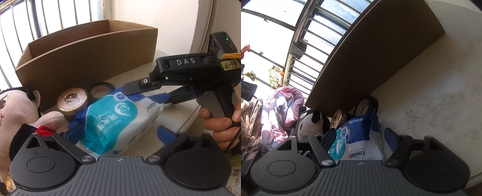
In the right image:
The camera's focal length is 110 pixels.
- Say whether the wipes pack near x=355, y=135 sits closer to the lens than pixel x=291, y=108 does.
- Yes
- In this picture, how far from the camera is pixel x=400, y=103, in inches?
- 6.3 inches
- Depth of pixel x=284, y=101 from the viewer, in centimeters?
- 51.1 centimeters
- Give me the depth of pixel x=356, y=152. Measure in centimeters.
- 11.5 centimeters
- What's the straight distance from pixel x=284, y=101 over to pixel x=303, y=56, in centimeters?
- 63.7 centimeters
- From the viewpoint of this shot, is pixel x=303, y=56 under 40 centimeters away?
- No
